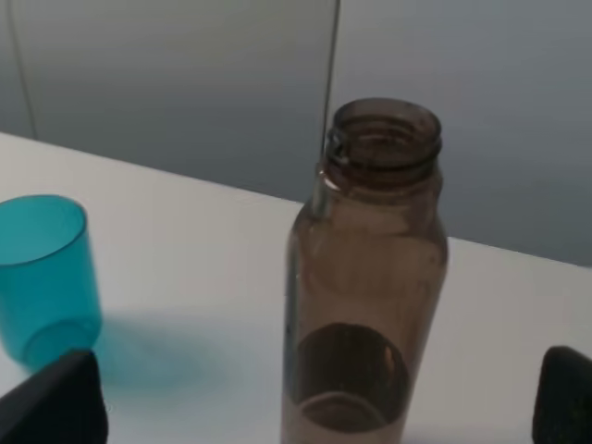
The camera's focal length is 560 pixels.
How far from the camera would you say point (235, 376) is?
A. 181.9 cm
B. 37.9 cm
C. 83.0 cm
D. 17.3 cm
B
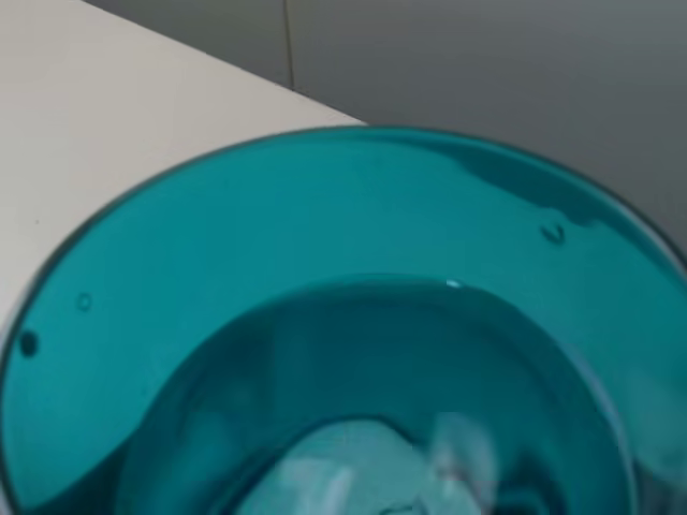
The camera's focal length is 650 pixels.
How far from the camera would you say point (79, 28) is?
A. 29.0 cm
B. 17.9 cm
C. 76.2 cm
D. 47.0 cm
D
